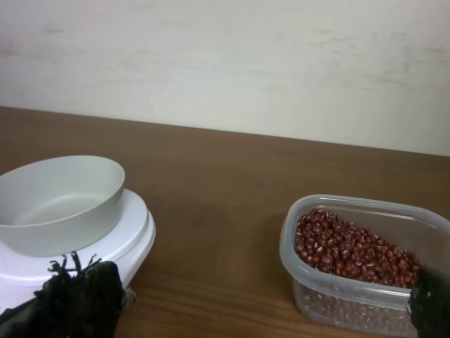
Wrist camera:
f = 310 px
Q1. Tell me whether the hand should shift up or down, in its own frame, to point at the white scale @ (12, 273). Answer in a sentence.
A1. In the gripper frame, pointing straight at the white scale @ (12, 273) requires the gripper to move down.

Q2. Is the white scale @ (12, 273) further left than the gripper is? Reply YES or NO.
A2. YES

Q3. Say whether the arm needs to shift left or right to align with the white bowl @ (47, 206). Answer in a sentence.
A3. Relative to the gripper, the white bowl is on the left.

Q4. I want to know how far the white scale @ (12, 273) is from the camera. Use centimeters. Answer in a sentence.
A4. The distance between the camera and the white scale @ (12, 273) comes out to 25.3 cm.

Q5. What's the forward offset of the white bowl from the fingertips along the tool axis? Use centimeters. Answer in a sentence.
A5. Looking down the gripper's axis, the fingertips are behind the white bowl by 20.3 cm.

